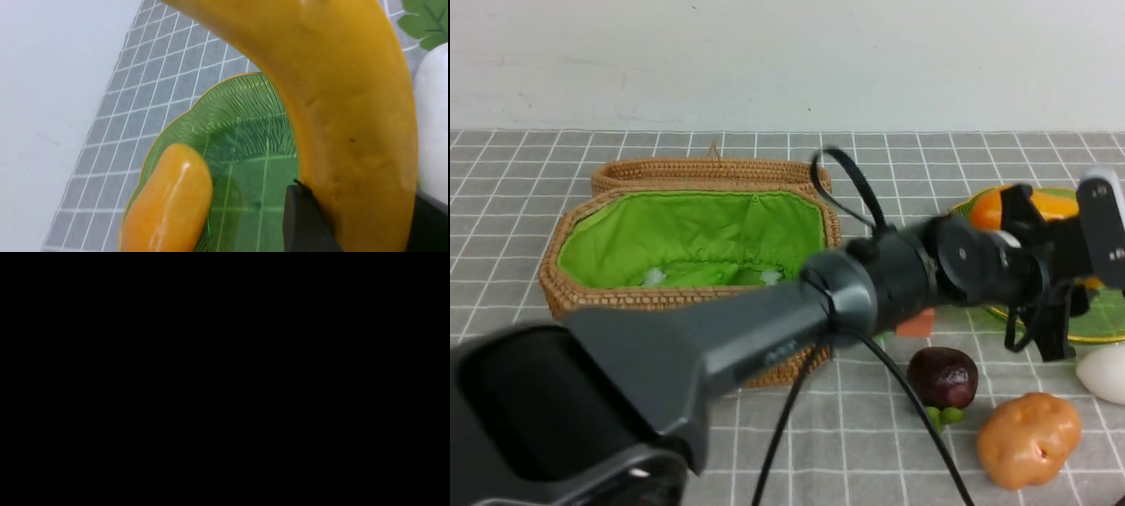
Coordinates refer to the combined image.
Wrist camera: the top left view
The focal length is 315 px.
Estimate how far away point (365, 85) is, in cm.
7.5
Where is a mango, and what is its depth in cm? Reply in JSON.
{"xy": [168, 199], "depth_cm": 27.7}
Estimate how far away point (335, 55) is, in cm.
7.3
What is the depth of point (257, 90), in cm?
33.3
